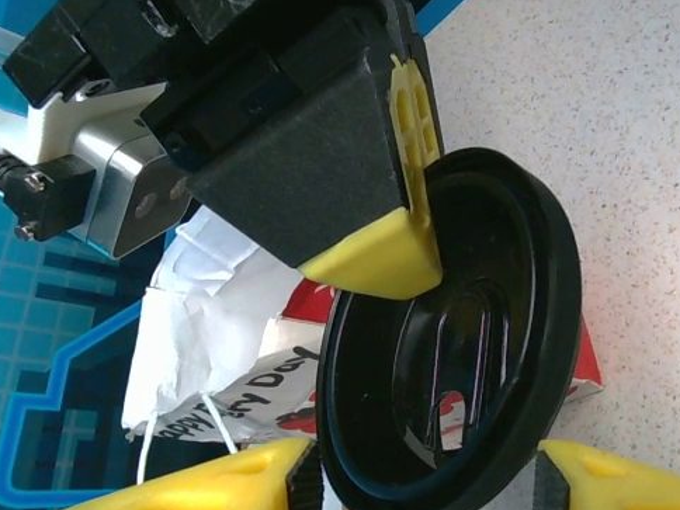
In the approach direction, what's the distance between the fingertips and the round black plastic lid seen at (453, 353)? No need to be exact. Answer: 2 inches
